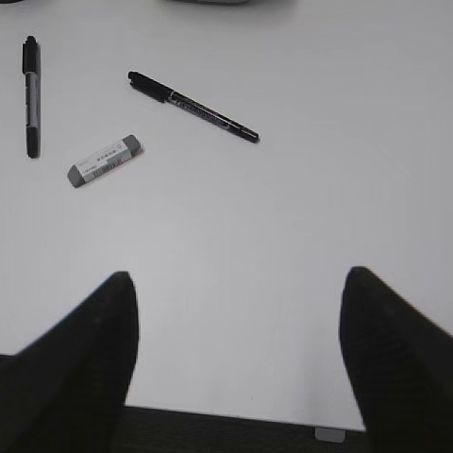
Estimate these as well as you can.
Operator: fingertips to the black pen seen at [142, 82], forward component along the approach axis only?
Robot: Looks like 33.9 centimetres.
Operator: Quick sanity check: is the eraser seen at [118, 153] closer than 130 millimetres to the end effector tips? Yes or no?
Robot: no
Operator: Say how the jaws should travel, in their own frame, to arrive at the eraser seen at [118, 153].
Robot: Move 9.8 centimetres to the left, 4.6 centimetres down and 27.7 centimetres forward.
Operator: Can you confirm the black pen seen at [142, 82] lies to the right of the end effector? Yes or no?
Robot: no
